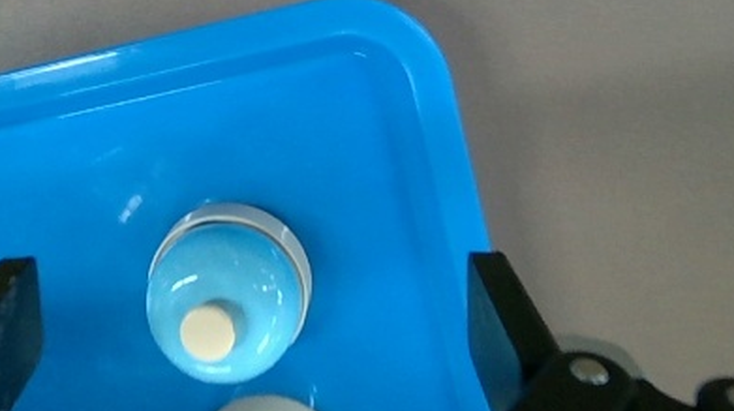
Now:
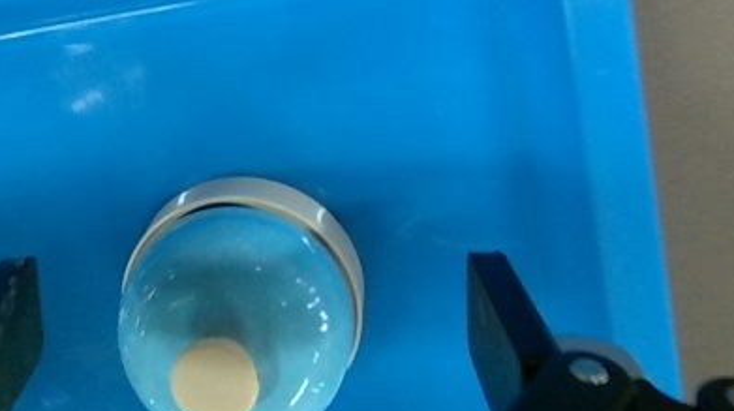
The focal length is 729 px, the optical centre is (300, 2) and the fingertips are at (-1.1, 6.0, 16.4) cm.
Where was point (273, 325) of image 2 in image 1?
[245, 299]
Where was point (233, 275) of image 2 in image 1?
[219, 267]
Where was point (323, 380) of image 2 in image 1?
[280, 333]
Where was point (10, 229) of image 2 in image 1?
[71, 244]
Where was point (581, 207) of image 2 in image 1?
[435, 211]
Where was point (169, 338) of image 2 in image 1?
[178, 309]
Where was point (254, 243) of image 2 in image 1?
[233, 246]
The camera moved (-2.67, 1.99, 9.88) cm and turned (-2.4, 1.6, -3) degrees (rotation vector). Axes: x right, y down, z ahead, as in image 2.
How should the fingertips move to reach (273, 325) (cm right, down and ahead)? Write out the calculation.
Match in image 1: (245, 299)
Lens distortion: small
Without the rotation = (245, 299) rotated by (2.4, -1.6, 3) degrees = (211, 261)
Parallax in y = 261 - 325 = -64 px
Pixels from centre = 261 - 2 = 259 px
Depth = (focal length · move down - pixels from centre · move ahead) / parallax = (729 · 1.99 - 259 · 9.88) / (-64) = (1450.71 - 2558.92) / (-64) = -1108.21 / (-64) = 17.3 cm
Right of the camera = (x - centre x) · depth / focal length = (273 - 300) · 17.3 / 729 = -0.6 cm
Down from the camera = (y - centre y) · depth / focal length = (325 - 2) · 17.3 / 729 = 7.7 cm
Offset = (right, down, depth) - fingertips = (-0.6, 7.7, 17.3) - (-1.1, 6.0, 16.4) = (0.5, 1.7, 0.9) cm
Would the fingertips close on that exact spot? no
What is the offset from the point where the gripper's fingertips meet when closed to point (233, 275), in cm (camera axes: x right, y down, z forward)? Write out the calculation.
Match in image 1: (219, 267)
Lens distortion: small
Without the rotation = (219, 267) rotated by (2.4, -1.6, 3) degrees = (187, 229)
Parallax in x = 187 - 233 = -46 px
Pixels from centre = 187 - 300 = -113 px
Depth = (focal length · move right - pixels from centre · move ahead) / parallax = (729 · (-2.67) - (-113) · 9.88) / (-46) = (-1946.43 - (-1116.44)) / (-46) = -829.99 / (-46) = 18.0 cm
Right of the camera = (x - centre x) · depth / focal length = (233 - 300) · 18.0 / 729 = -1.7 cm
Down from the camera = (y - centre y) · depth / focal length = (275 - 2) · 18.0 / 729 = 6.7 cm
Offset = (right, down, depth) - fingertips = (-1.7, 6.7, 18.0) - (-1.1, 6.0, 16.4) = (-0.6, 0.7, 1.6) cm
Would the fingertips close on that exact spot? no
